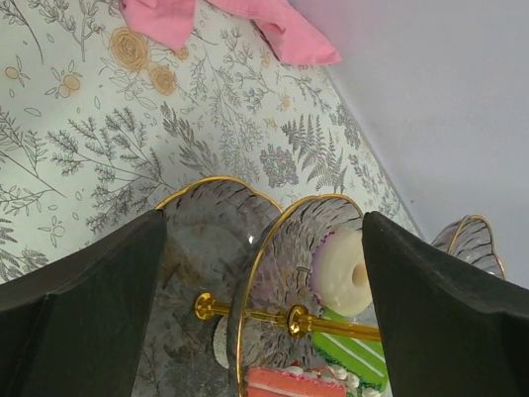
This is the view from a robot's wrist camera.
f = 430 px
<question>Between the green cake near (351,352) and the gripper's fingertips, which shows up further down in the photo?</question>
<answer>the green cake near (351,352)</answer>
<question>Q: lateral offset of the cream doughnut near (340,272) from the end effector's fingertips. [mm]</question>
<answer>55mm to the right</answer>
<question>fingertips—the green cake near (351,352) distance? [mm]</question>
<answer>218mm</answer>
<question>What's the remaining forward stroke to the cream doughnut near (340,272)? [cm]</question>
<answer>6.3cm</answer>
